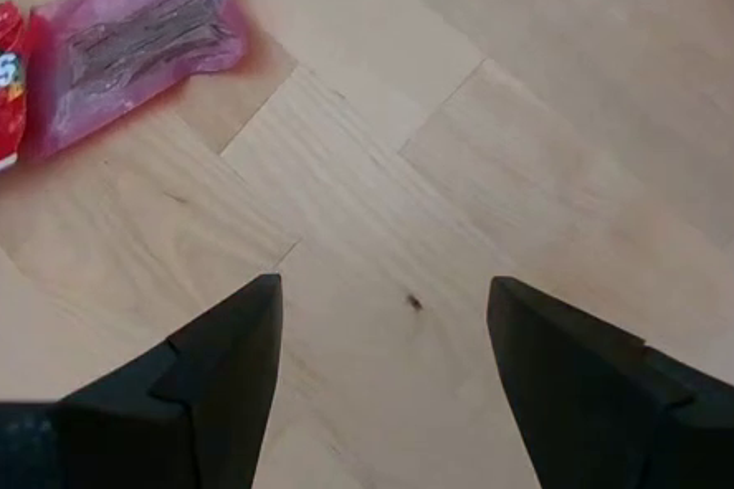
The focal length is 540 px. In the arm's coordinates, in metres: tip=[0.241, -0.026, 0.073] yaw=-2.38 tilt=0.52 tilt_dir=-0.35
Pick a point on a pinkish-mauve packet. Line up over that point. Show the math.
Pinkish-mauve packet: at (146, 28)
Going straight down, the gripper lands at: (425, 275)
Offset right in the picture ~ -0.111 m
Offset up in the picture ~ 0.097 m
Picture right, in the arm's axes = (cos(yaw), sin(yaw)) = (cos(-2.38), sin(-2.38)) = (-0.724, -0.690)
Picture up, in the arm's axes = (-sin(yaw), cos(yaw)) = (0.690, -0.724)
Move = offset right * picture right + offset up * picture up = -0.111 * (-0.724, -0.690) + 0.097 * (0.690, -0.724) = (0.147, 0.006) m
Goal = tip + move = (0.241, -0.026) + (0.147, 0.006) = (0.388, -0.020) m
Distance to move = sqrt(0.147**2 + 0.006**2) = 0.147 m
Already lined up (within 0.02 m)? 0.147 >= 0.02, so no
